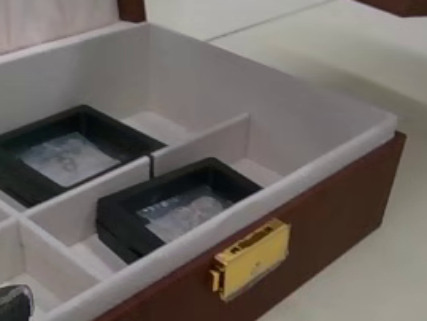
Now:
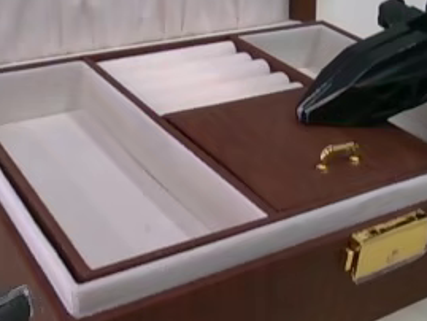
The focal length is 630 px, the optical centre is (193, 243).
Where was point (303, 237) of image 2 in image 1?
[168, 269]
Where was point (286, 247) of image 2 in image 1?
[152, 282]
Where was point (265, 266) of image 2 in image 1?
[134, 306]
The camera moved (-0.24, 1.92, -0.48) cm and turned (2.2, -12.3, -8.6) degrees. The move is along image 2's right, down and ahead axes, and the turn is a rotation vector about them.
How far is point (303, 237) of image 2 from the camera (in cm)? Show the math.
Match in image 1: (168, 269)
Lens distortion: small
Without the rotation = (168, 269) rotated by (-2.2, 12.3, 8.6) degrees = (298, 300)
Disparity in y = 300 - 237 = 63 px
Pixels from centre = 300 - 243 = 57 px
Depth = (focal length * move down - pixels from centre * move ahead) / disparity = (630 * 1.92 - 57 * (-0.48)) / 63 = (1209.6 - (-27.36)) / 63 = 1236.96 / 63 = 19.6 cm
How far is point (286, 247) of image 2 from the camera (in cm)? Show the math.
Match in image 1: (152, 282)
Lens distortion: small
Without the rotation = (152, 282) rotated by (-2.2, 12.3, 8.6) degrees = (280, 310)
Disparity in y = 310 - 247 = 63 px
Pixels from centre = 310 - 243 = 67 px
Depth = (focal length * move down - pixels from centre * move ahead) / disparity = (630 * 1.92 - 67 * (-0.48)) / 63 = (1209.6 - (-32.16)) / 63 = 1241.76 / 63 = 19.7 cm
